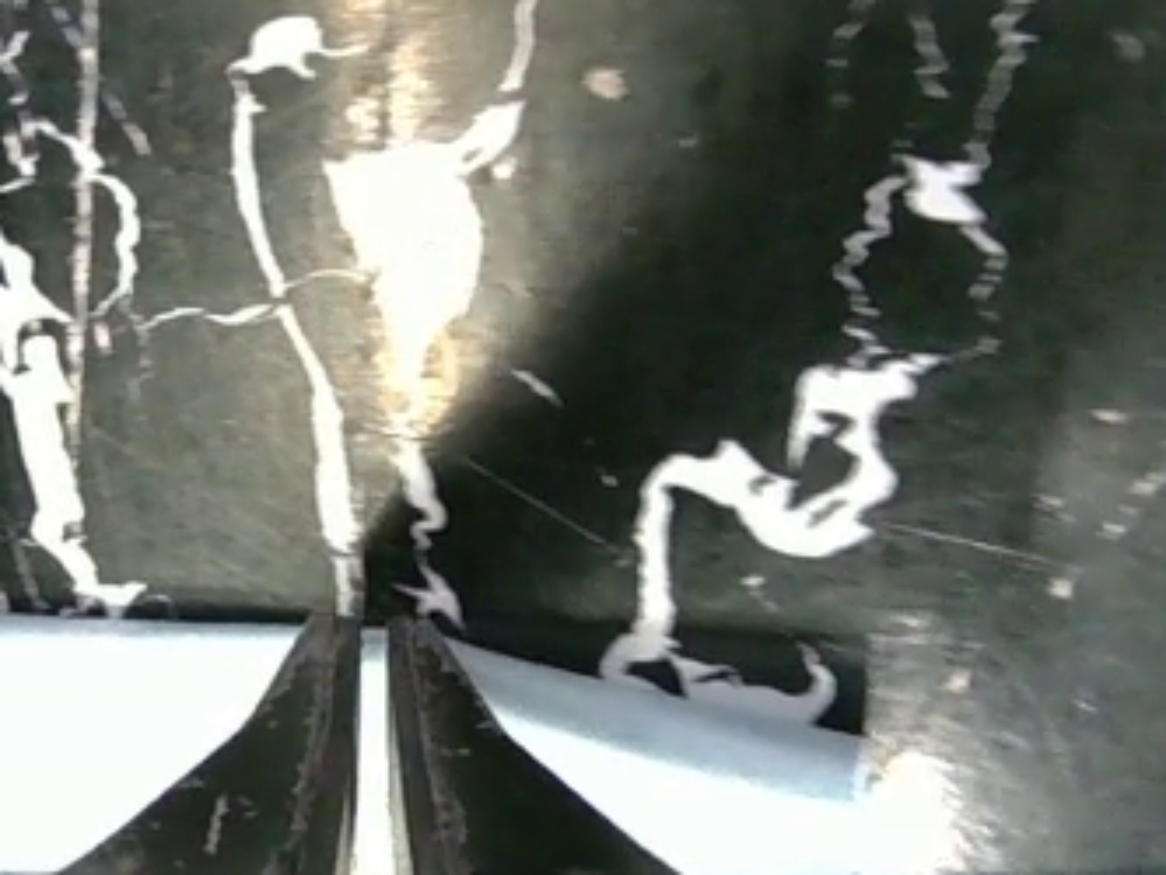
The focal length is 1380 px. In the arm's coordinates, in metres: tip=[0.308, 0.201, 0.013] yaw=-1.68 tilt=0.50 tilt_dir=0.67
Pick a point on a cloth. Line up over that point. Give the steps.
Cloth: at (688, 747)
Where the gripper would land: (384, 634)
Error right in the image ≈ 0.034 m
Error up in the image ≈ -0.005 m
Image right, in the arm's axes = (cos(yaw), sin(yaw)) = (cos(-1.68), sin(-1.68)) = (-0.109, -0.994)
Image up, in the arm's axes = (-sin(yaw), cos(yaw)) = (0.994, -0.109)
Move = error right * image right + error up * image up = 0.034 * (-0.109, -0.994) + (-0.005) * (0.994, -0.109) = (-0.009, -0.033) m
Target = tip + move = (0.308, 0.201) + (-0.009, -0.033) = (0.299, 0.168) m
Length of the move = sqrt((-0.009)^2 + (-0.033)^2) = 0.034 m
Lined up already (within 0.02 m)? 0.034 >= 0.02, so no
